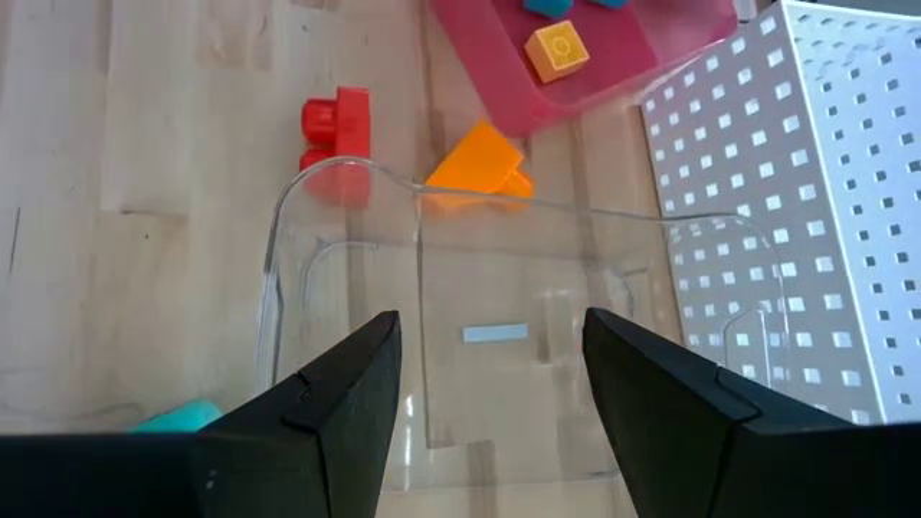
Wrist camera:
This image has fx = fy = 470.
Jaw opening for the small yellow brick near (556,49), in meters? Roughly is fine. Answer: About 0.04 meters
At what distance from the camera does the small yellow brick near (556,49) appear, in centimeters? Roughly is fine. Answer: About 33 centimeters
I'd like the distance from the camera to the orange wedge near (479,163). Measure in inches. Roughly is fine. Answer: About 11 inches
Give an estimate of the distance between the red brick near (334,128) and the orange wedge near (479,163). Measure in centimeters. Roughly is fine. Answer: About 9 centimeters
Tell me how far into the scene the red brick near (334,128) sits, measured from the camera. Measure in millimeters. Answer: About 267 millimeters
